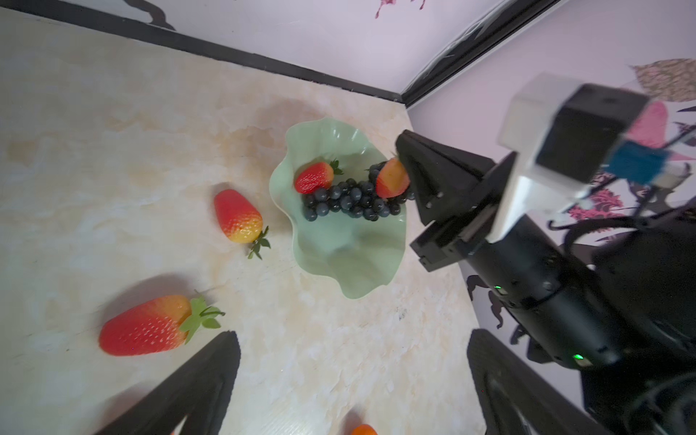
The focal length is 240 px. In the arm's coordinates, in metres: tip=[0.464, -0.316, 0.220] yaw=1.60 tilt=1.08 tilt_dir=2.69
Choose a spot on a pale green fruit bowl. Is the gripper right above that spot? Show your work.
Pale green fruit bowl: pixel (338, 260)
Where the gripper would land: (211, 336)
Gap right in the image ≈ 0.143 m
Gap up in the image ≈ 0.087 m
Image right, in the arm's axes = (cos(yaw), sin(yaw)) = (cos(1.60), sin(1.60)) = (-0.029, 1.000)
Image up, in the arm's axes = (-sin(yaw), cos(yaw)) = (-1.000, -0.029)
Move = gap right × image right + gap up × image up = 0.143 × (-0.029, 1.000) + 0.087 × (-1.000, -0.029) = (-0.091, 0.140) m
Target = tip + move = (0.464, -0.316) + (-0.091, 0.140) = (0.373, -0.176) m
Distance to move = √((-0.091)² + 0.140²) = 0.167 m
Lined up (within 0.02 m)? 0.167 ≥ 0.02, so no
